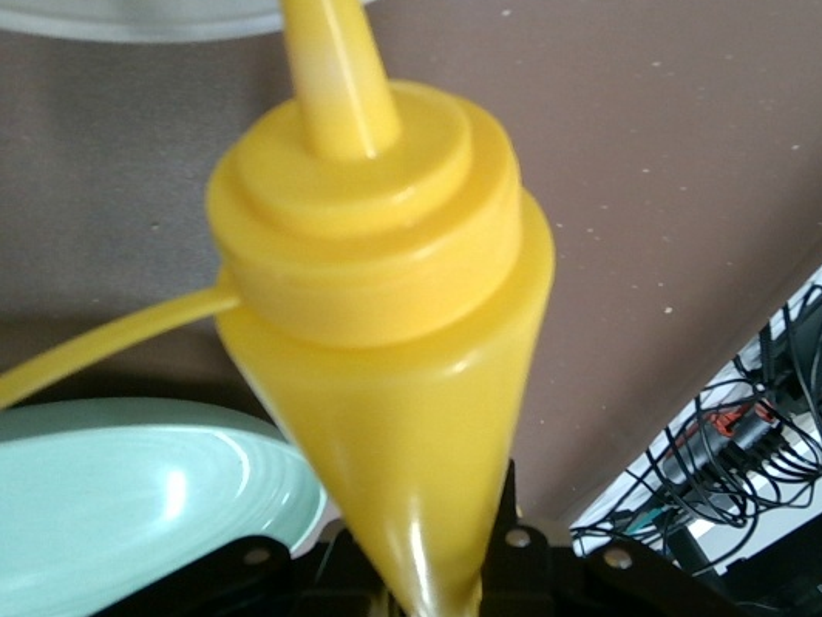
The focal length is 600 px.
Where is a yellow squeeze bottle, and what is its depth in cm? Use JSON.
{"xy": [382, 235], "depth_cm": 6.5}
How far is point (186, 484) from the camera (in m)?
0.256
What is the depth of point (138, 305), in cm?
18.6
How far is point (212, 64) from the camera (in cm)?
14.5
